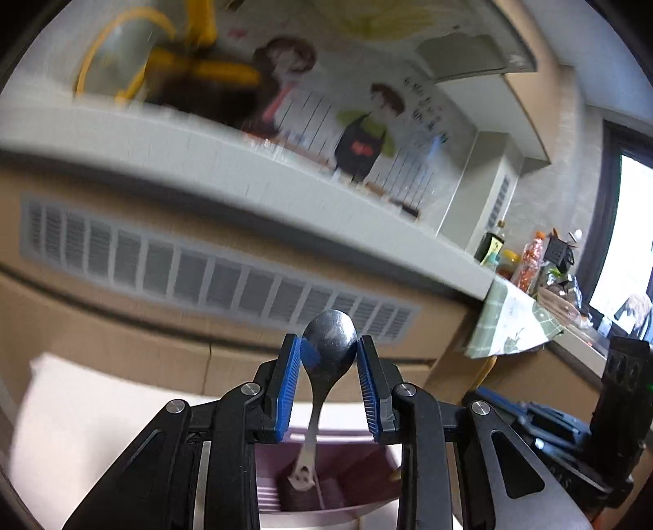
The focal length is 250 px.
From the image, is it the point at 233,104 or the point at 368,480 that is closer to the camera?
the point at 368,480

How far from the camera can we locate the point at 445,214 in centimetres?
106.1

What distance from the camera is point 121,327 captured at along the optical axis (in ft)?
0.72

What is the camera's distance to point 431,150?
89.7 centimetres

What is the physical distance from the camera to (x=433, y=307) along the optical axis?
0.40m

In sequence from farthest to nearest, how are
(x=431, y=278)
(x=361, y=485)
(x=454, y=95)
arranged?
(x=454, y=95), (x=431, y=278), (x=361, y=485)

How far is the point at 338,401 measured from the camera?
1.342 ft

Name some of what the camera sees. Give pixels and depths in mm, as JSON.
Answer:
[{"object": "purple utensil holder", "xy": [359, 489], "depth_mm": 230}, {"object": "metal spoon", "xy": [329, 341], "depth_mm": 111}]

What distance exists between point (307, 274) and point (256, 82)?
330mm

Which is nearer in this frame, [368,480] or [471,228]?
[368,480]

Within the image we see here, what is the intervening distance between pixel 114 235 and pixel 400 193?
949 mm

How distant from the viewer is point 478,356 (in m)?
0.43

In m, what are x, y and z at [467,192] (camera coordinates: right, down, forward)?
(0.639, -0.377, 0.970)

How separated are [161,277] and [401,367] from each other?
42.5 cm

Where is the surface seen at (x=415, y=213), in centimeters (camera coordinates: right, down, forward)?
(37.5, -26.4, 100.0)

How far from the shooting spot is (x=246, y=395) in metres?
0.07

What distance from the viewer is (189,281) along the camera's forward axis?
0.23 metres

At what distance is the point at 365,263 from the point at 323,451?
0.22m
